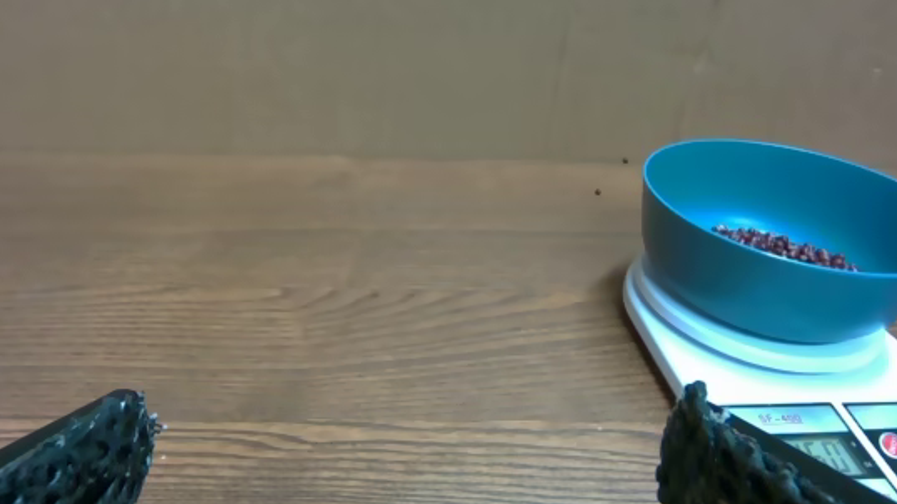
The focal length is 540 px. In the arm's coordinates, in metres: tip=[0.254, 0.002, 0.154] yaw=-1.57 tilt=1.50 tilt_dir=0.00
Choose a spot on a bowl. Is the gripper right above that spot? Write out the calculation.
Bowl: pixel (790, 237)
Where the gripper would land: below the image
Gap right in the image: about 0.275 m
Gap up in the image: about 0.268 m
Image right, in the arm's axes = (cos(yaw), sin(yaw)) = (cos(-1.57), sin(-1.57)) = (0.001, -1.000)
Image up, in the arm's axes = (-sin(yaw), cos(yaw)) = (1.000, 0.001)
Move = gap right * image right + gap up * image up = 0.275 * (0.001, -1.000) + 0.268 * (1.000, 0.001) = (0.268, -0.275) m
Target = tip + move = (0.254, 0.002) + (0.268, -0.275) = (0.522, -0.273) m
Distance to move = sqrt(0.268^2 + (-0.275)^2) = 0.384 m
Lined up (within 0.02 m)? 0.384 >= 0.02, so no
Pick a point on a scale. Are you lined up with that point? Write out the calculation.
Scale: pixel (764, 366)
Where the gripper would land: below the image
Gap right in the image: about 0.201 m
Gap up in the image: about 0.157 m
Image right, in the arm's axes = (cos(yaw), sin(yaw)) = (cos(-1.57), sin(-1.57)) = (0.001, -1.000)
Image up, in the arm's axes = (-sin(yaw), cos(yaw)) = (1.000, 0.001)
Move = gap right * image right + gap up * image up = 0.201 * (0.001, -1.000) + 0.157 * (1.000, 0.001) = (0.157, -0.201) m
Target = tip + move = (0.254, 0.002) + (0.157, -0.201) = (0.411, -0.199) m
Distance to move = sqrt(0.157^2 + (-0.201)^2) = 0.255 m
Lined up (within 0.02 m)? 0.255 >= 0.02, so no
